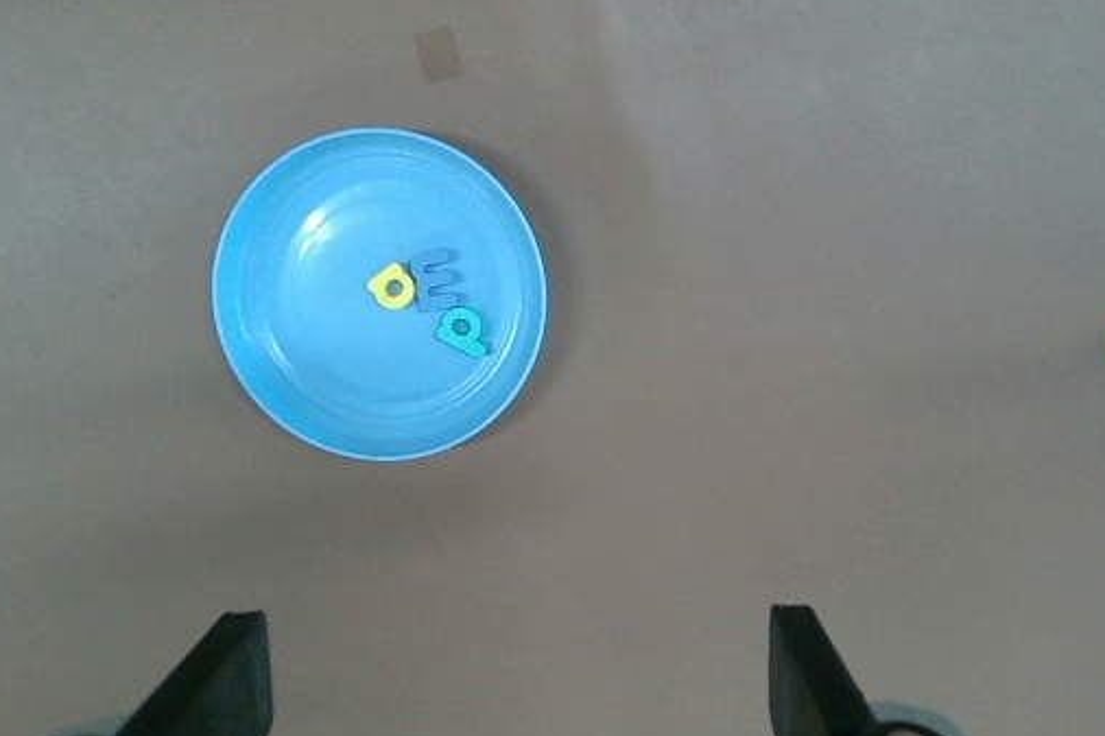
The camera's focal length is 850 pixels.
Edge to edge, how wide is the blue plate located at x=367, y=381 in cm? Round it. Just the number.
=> 20
